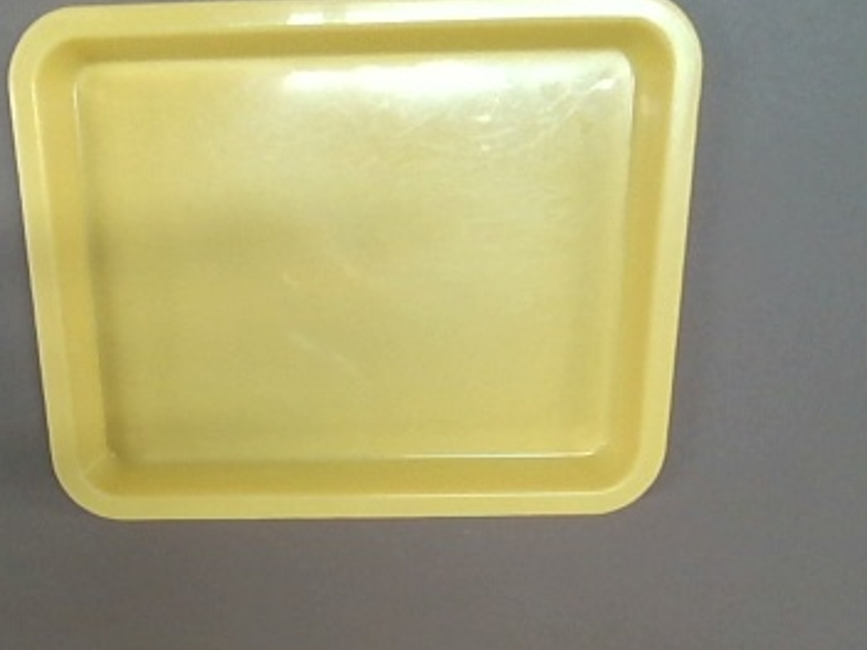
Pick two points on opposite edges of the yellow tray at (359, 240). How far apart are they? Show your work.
True span ≈ 32.8 cm
Edge pixels: (30, 266), (682, 250)
Span in the image = sqrt((682 - 30)^2 + (266 - 250)^2) = 652 px
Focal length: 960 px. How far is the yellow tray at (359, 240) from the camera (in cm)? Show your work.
Distance from the camera = focal length * true span / span in the image = 960 * 32.8 / 652 = 48.3 cm
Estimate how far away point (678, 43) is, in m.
0.443
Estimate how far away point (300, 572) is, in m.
0.568
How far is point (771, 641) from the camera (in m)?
0.570
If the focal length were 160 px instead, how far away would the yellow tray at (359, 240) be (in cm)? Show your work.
Distance from the camera = focal length * true span / span in the image = 160 * 32.8 / 652 = 8.0 cm
